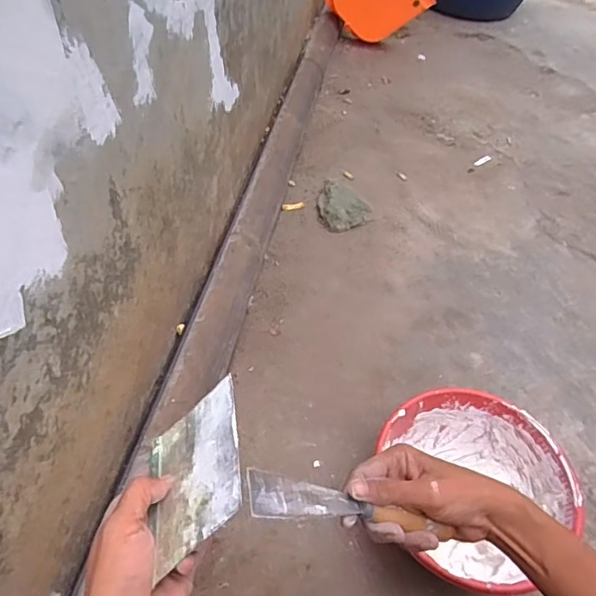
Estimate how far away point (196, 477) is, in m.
0.332
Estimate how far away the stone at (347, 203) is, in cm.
111.8
